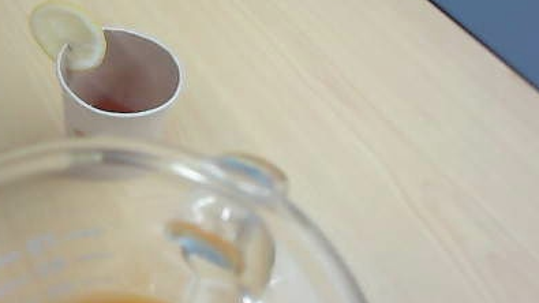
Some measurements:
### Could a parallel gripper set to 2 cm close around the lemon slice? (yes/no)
No

